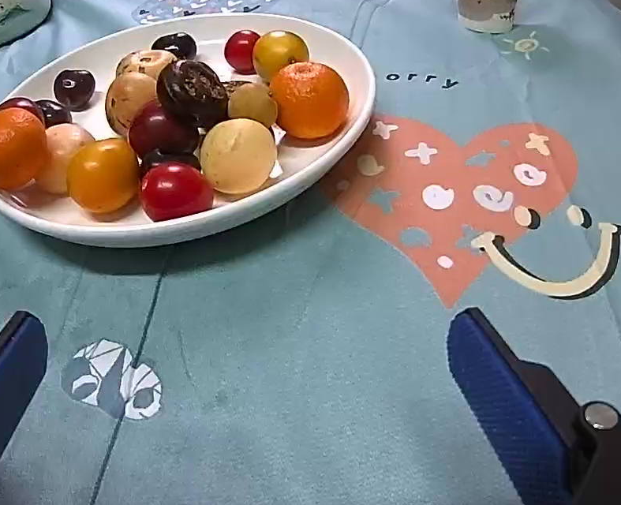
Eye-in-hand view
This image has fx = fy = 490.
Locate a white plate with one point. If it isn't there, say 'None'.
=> 336,151
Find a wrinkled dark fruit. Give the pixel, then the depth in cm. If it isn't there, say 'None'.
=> 192,88, 22.9cm
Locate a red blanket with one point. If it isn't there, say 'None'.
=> None
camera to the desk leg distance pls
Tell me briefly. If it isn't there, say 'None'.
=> None
